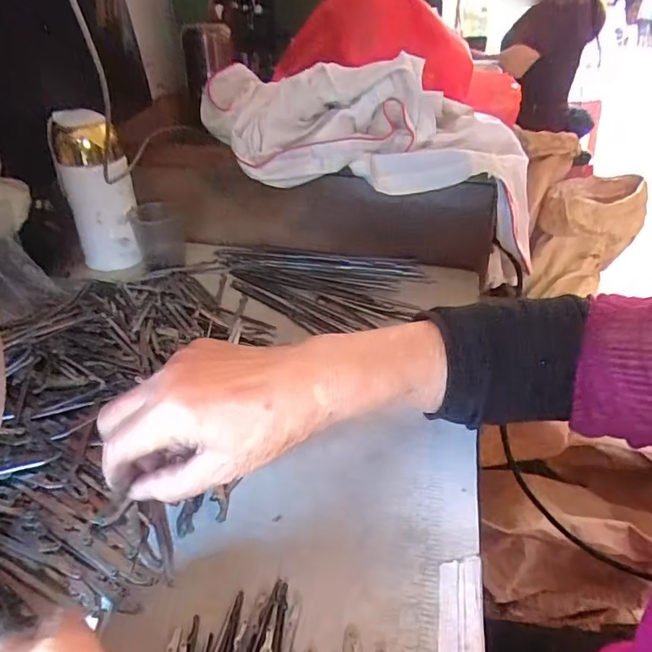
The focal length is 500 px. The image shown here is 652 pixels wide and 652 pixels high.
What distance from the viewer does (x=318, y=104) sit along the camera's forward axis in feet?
1.761

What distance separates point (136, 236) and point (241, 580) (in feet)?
1.320

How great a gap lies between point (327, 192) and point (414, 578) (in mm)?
399

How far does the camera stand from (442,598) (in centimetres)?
26.1

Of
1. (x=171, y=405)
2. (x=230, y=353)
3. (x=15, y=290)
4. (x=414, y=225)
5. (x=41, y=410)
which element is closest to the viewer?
(x=171, y=405)

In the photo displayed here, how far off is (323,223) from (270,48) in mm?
625

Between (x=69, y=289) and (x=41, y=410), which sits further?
(x=69, y=289)

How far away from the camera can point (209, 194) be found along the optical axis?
57.4cm

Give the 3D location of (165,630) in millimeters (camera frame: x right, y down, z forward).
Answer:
(-79, 149, 246)

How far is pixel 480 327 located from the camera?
0.330 m

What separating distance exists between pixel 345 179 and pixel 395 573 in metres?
0.393

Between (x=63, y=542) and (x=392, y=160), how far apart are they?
0.448 meters

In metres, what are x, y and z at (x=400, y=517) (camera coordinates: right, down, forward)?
(0.045, 0.115, 0.301)

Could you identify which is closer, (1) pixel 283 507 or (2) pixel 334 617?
(2) pixel 334 617

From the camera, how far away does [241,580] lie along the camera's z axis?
10.49 inches

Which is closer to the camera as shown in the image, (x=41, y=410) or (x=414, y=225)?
(x=41, y=410)

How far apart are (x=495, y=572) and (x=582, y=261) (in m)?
1.410

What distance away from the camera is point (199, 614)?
251mm

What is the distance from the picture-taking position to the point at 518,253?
0.533 m

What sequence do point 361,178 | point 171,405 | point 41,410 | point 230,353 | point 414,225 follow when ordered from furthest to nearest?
1. point 414,225
2. point 361,178
3. point 41,410
4. point 230,353
5. point 171,405

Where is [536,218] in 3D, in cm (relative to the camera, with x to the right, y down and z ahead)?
(66.7, -34.0, 159.1)

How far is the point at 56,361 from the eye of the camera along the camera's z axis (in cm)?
39.1

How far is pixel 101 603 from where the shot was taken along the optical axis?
25.8 cm
